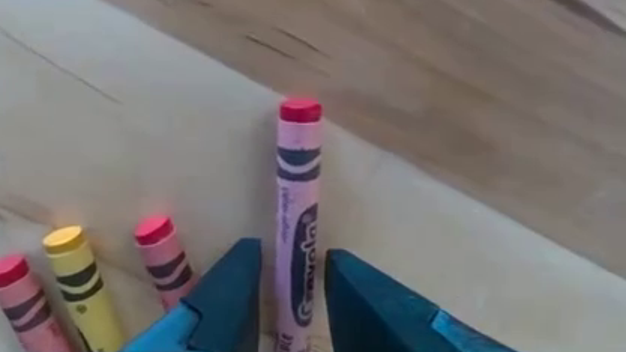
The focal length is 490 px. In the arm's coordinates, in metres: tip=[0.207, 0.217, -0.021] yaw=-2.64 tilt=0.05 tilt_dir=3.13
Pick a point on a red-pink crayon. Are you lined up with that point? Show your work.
Red-pink crayon: pixel (294, 197)
Where the gripper would land: (302, 265)
Error right in the image ≈ -0.004 m
Error up in the image ≈ 0.023 m
Image right, in the arm's axes = (cos(yaw), sin(yaw)) = (cos(-2.64), sin(-2.64)) = (-0.877, -0.481)
Image up, in the arm's axes = (-sin(yaw), cos(yaw)) = (0.481, -0.877)
Move = error right × image right + error up × image up = -0.004 × (-0.877, -0.481) + 0.023 × (0.481, -0.877) = (0.015, -0.018) m
Target = tip + move = (0.207, 0.217) + (0.015, -0.018) = (0.222, 0.199) m
Distance to move = √(0.015² + (-0.018)²) = 0.023 m
Lined up (within 0.02 m)? 0.023 ≥ 0.02, so no
